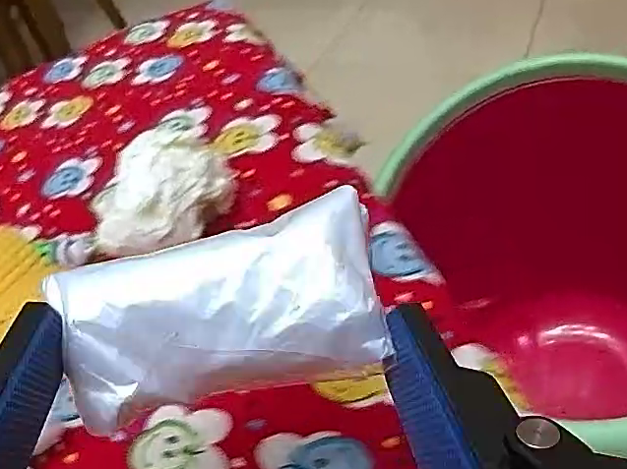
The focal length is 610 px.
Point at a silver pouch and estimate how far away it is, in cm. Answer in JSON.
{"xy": [228, 313], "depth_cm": 11.2}
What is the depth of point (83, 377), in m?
0.111
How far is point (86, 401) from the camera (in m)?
0.111
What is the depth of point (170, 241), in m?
0.258
